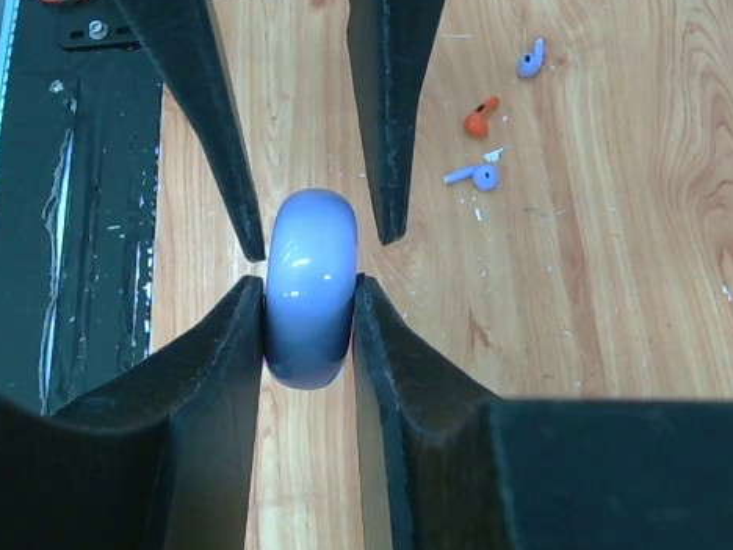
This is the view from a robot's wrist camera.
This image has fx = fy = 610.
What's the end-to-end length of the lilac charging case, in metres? Around 0.045 metres, longest side.
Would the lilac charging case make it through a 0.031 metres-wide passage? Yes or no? Yes
